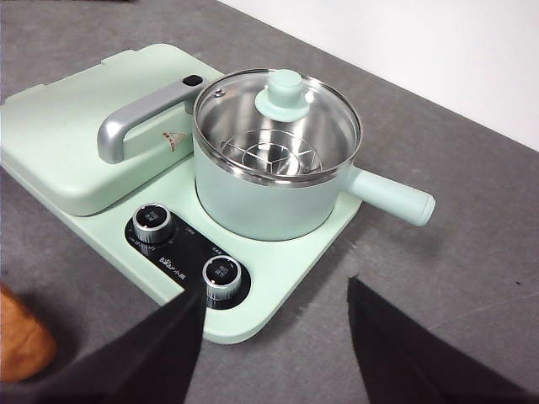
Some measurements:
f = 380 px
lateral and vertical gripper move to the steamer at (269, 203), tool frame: 0.6 cm left and 4.7 cm down
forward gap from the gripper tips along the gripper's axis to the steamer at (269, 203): 19.6 cm
